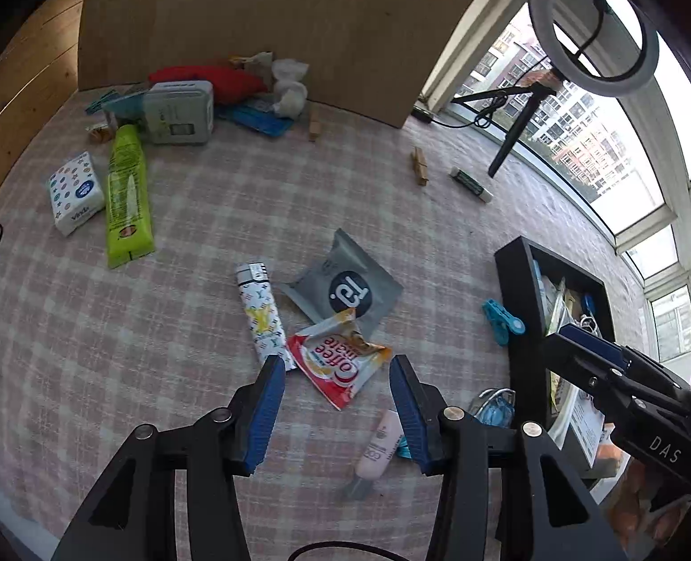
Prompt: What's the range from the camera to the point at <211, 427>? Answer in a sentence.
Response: The z-distance from the camera to the point at <211, 427> is 6.5 cm.

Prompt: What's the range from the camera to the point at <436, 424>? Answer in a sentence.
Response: The z-distance from the camera to the point at <436, 424> is 7.1 cm.

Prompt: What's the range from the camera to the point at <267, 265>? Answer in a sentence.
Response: The z-distance from the camera to the point at <267, 265> is 20.3 cm.

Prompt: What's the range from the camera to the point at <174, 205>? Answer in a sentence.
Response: The z-distance from the camera to the point at <174, 205> is 19.4 cm.

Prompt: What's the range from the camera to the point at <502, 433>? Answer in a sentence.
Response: The z-distance from the camera to the point at <502, 433> is 6.5 cm.

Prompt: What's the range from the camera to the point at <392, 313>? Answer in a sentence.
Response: The z-distance from the camera to the point at <392, 313> is 22.3 cm.

